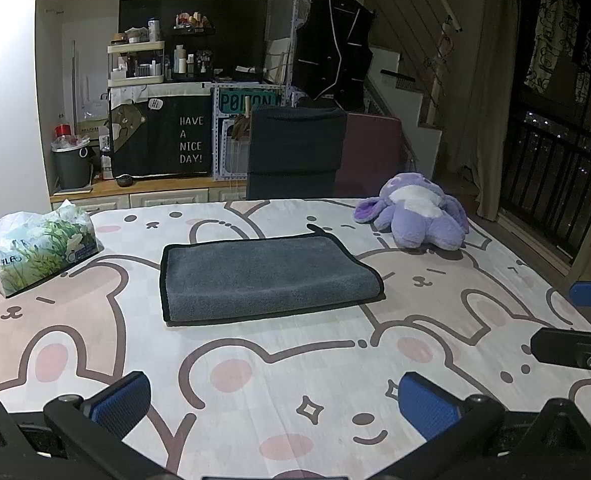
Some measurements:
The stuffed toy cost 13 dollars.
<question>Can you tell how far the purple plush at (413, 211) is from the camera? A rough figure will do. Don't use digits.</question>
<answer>Sixty-seven centimetres.</answer>
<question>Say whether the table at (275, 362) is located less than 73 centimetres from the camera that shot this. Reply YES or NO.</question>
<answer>YES.</answer>
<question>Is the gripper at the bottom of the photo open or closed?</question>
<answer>The gripper is open, with its two fingers wide apart.</answer>
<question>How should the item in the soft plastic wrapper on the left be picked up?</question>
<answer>Gently, without crushing it</answer>
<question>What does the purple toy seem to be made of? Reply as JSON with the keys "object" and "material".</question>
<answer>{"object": "purple toy", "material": "soft plush fabric"}</answer>
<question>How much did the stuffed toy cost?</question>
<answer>13 dollars</answer>
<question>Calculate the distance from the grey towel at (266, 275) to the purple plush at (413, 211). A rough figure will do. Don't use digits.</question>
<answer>Thirty-one centimetres.</answer>
